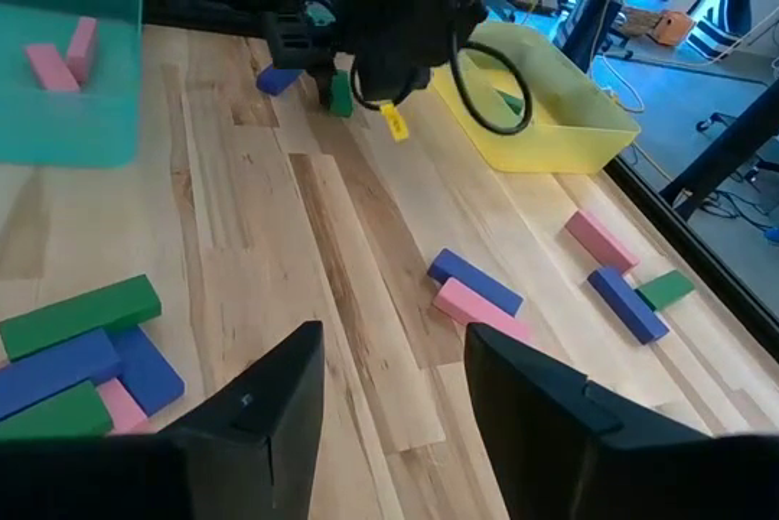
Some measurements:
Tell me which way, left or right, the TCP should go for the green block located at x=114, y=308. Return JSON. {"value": "left"}
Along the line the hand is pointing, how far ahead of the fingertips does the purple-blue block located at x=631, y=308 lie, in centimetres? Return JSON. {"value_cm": 27.0}
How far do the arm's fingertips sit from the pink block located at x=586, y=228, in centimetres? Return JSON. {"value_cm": 41.5}
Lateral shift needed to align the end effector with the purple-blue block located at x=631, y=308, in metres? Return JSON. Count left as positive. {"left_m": -0.221}
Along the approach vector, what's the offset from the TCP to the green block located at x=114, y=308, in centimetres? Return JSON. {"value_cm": 13.4}
